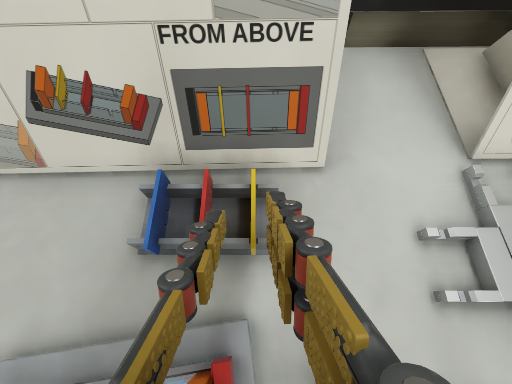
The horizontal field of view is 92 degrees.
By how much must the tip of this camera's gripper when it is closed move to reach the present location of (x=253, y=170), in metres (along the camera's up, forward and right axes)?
(0.047, 0.069, 0.004)

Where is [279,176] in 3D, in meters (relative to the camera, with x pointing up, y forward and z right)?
(0.018, 0.283, 0.027)

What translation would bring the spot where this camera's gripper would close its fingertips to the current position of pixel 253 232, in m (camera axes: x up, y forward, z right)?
(-0.008, 0.044, 0.005)

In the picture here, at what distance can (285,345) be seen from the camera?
0.702 ft

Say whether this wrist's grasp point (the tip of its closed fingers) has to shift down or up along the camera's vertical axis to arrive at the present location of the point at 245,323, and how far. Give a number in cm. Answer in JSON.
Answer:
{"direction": "down", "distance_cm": 8.3}

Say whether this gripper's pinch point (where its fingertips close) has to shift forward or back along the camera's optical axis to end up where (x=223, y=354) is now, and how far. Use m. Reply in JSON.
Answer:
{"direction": "forward", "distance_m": 0.031}

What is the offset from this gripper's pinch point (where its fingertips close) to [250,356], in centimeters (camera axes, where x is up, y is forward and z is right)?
(-10.4, 3.1, 0.2)

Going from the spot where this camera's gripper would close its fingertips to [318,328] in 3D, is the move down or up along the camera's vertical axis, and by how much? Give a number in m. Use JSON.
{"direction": "down", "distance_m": 0.025}

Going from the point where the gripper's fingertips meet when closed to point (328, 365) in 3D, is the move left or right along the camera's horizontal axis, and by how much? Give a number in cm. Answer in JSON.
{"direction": "right", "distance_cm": 3.0}

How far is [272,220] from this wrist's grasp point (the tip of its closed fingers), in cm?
3.0

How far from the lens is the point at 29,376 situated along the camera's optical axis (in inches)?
7.60

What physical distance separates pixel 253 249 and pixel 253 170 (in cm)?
7.4

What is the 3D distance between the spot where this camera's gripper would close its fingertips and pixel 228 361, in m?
0.10

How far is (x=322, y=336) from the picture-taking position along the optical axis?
9.0cm

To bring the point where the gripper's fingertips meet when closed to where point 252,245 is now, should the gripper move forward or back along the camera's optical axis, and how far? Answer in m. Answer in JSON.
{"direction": "forward", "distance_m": 0.040}

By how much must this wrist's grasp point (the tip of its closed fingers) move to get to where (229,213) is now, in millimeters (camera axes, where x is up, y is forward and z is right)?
(4, 94, -21)

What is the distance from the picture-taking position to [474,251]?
240 millimetres

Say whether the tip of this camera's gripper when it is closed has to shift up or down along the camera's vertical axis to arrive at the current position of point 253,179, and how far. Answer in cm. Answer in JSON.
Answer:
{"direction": "up", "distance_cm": 3.9}
